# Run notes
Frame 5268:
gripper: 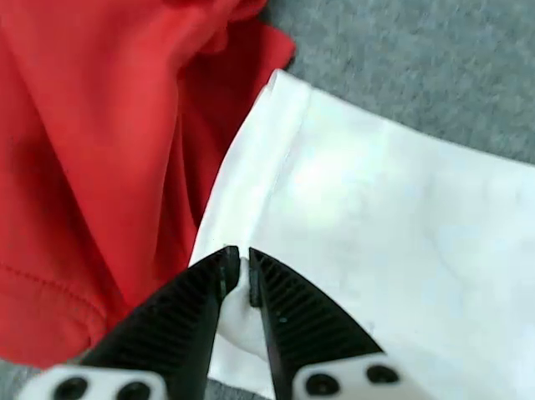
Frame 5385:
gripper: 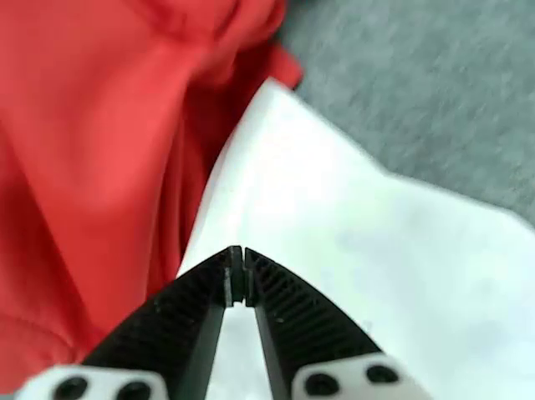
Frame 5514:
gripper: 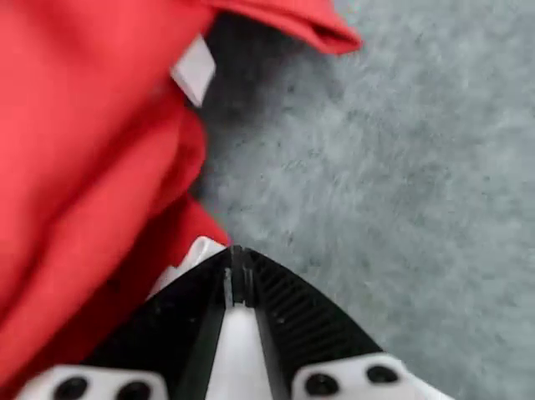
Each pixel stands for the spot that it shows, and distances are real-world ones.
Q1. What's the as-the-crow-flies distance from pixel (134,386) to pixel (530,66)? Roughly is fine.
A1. 7 in

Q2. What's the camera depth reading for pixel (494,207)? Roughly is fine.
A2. 6 in

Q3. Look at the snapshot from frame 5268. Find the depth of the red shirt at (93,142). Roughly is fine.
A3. 6 in

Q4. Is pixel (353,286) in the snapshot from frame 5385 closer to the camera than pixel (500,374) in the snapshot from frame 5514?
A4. No

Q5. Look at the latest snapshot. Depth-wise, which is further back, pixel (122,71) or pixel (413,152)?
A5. Pixel (413,152)

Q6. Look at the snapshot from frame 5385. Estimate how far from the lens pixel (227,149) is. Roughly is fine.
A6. 7 in

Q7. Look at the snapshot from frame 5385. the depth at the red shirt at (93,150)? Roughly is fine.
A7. 6 in

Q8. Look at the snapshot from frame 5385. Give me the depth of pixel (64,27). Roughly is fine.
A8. 6 in

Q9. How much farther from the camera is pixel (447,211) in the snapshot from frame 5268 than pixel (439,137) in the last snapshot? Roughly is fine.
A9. 2 in

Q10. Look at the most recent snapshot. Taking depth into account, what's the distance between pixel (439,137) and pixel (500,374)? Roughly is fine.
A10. 4 in

